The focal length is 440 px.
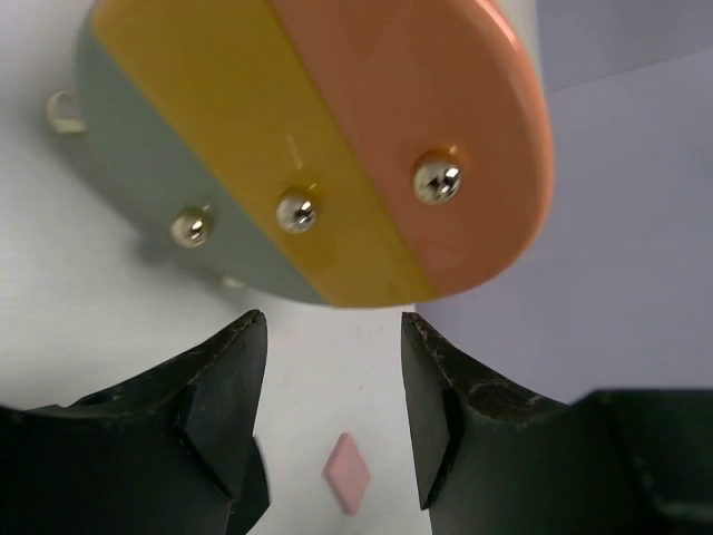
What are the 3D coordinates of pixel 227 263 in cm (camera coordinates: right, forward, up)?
(-8.2, 29.8, 0.6)

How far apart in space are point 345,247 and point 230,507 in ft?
0.55

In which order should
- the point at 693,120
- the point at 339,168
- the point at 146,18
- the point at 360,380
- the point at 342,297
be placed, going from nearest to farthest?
1. the point at 146,18
2. the point at 339,168
3. the point at 342,297
4. the point at 360,380
5. the point at 693,120

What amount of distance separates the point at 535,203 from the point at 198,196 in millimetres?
177

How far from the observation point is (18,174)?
23.5 centimetres

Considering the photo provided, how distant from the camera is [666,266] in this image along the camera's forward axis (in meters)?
0.59

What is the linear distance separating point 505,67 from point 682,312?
23.21 inches

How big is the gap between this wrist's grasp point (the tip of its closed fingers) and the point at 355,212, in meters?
0.09

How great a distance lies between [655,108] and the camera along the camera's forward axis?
1.948ft

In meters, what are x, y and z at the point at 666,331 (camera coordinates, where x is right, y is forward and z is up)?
(0.433, 0.588, -0.081)

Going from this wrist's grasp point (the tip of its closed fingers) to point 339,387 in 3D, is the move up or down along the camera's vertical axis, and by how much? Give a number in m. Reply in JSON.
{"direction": "down", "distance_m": 0.114}

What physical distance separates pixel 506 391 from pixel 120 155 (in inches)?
9.13

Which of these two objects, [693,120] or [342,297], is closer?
[342,297]

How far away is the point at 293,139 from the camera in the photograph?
7.77 inches

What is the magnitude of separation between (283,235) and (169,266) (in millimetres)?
109

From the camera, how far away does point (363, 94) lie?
0.17 meters

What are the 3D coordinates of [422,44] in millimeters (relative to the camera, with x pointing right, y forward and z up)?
(27, 155, 81)

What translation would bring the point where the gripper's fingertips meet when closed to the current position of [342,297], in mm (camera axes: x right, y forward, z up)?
(2, 153, -1)

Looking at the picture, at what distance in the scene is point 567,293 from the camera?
0.65m

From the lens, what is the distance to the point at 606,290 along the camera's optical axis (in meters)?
0.62

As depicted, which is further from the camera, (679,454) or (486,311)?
(486,311)

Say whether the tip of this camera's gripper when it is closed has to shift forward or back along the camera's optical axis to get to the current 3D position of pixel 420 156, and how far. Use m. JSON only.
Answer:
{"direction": "forward", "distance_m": 0.044}

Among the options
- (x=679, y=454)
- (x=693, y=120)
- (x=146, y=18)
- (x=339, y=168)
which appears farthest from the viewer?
(x=693, y=120)

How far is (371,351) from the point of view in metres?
0.57

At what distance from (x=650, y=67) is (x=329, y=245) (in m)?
0.61

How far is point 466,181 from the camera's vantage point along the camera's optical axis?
0.20m

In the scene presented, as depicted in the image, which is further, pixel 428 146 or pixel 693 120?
pixel 693 120
